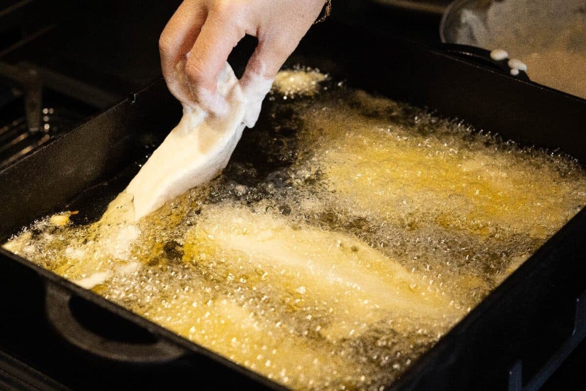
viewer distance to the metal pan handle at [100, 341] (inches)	25.7
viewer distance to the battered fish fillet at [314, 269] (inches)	29.8
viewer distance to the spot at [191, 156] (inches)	32.3
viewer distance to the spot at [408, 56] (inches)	36.8
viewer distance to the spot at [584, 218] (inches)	28.0
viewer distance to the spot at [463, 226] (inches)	31.7
